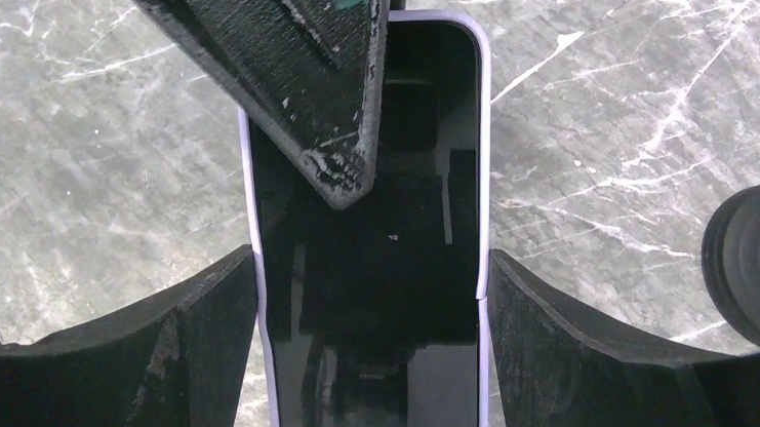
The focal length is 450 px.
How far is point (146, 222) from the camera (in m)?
0.29
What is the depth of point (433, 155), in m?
0.14
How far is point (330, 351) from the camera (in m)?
0.14
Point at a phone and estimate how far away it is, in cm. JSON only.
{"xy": [371, 271], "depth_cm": 13.9}
